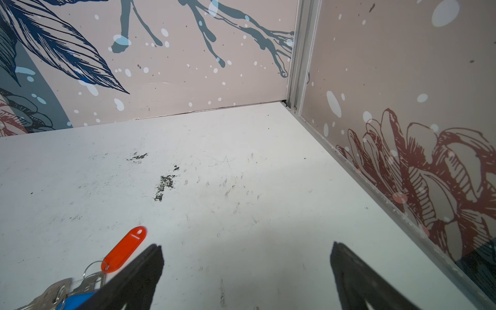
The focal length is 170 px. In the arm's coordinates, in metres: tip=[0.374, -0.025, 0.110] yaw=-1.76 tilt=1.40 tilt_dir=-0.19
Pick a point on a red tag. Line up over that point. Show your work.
Red tag: pixel (123, 249)
Spot straight below the gripper: below the picture
Error right in the picture ~ -0.135 m
Error up in the picture ~ 0.050 m
Picture right, in the arm's axes = (cos(yaw), sin(yaw)) = (cos(-1.76), sin(-1.76)) = (-0.188, -0.982)
Picture up, in the arm's axes = (-sin(yaw), cos(yaw)) = (0.982, -0.188)
Move = error right * picture right + error up * picture up = -0.135 * (-0.188, -0.982) + 0.050 * (0.982, -0.188) = (0.074, 0.123) m
Goal = tip + move = (0.374, -0.025) + (0.074, 0.123) = (0.448, 0.098) m
Length of the move = sqrt(0.074**2 + 0.123**2) = 0.144 m
Lined up before moving (within 0.02 m)? 0.144 >= 0.02, so no
